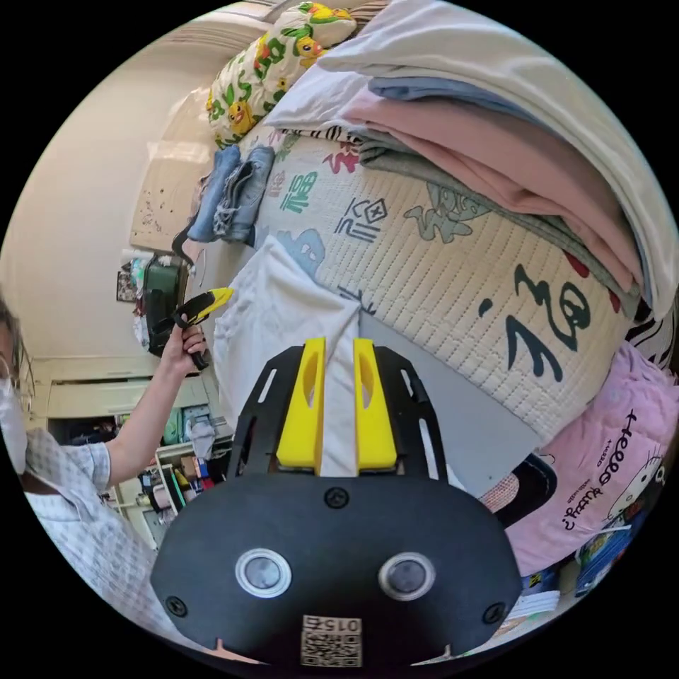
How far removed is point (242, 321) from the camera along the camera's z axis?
0.411 metres

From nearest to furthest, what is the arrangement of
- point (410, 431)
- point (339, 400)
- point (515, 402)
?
point (410, 431) < point (515, 402) < point (339, 400)

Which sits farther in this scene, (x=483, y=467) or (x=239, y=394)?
(x=239, y=394)

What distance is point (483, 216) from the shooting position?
0.449 ft

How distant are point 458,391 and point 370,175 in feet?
0.908

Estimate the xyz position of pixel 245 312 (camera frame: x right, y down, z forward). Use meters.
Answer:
(-0.214, -0.069, 0.402)

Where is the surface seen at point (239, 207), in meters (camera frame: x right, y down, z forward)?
(-0.237, -0.313, 0.358)

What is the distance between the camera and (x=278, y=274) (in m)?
0.312

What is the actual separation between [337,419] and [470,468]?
15.9cm

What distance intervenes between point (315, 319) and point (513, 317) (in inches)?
8.70

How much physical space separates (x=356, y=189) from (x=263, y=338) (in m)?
0.284

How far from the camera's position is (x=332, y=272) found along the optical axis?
25.3cm

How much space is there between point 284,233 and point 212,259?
1.826 ft

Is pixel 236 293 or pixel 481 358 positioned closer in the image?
pixel 481 358

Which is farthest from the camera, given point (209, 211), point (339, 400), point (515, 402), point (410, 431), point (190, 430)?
point (190, 430)

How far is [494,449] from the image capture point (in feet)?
0.429

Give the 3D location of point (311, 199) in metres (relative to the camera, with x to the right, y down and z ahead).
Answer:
(-0.051, -0.239, 0.276)

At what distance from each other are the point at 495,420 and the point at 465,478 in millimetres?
66

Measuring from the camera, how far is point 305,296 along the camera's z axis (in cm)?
26.9

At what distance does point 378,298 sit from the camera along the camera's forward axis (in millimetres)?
211

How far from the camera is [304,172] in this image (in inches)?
11.45

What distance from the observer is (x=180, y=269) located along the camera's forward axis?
132.8 centimetres

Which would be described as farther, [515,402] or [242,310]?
[242,310]
